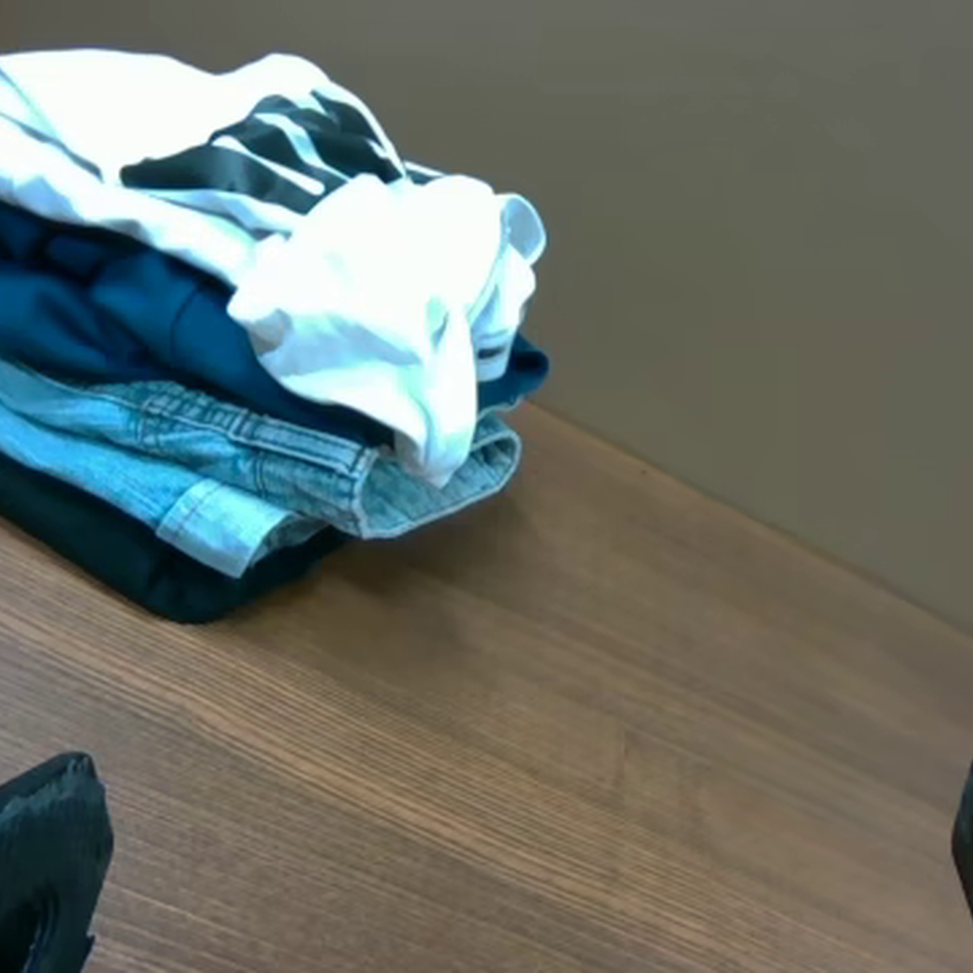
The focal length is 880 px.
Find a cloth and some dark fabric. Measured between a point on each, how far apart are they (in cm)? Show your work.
Cloth: pixel (371, 260), depth: about 30.2 cm
Dark fabric: pixel (95, 309), depth: about 31.9 cm
Gap in the image plane: about 10.5 cm
Depth gap = 31.9 - 30.2 = 1.7 cm
Distance = sqrt(gap in the image plane^2 + depth gap^2) = sqrt(10.5^2 + 1.7^2) = 10.6 cm
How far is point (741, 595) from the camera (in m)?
0.543
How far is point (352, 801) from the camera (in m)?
0.292
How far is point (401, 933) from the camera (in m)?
0.263
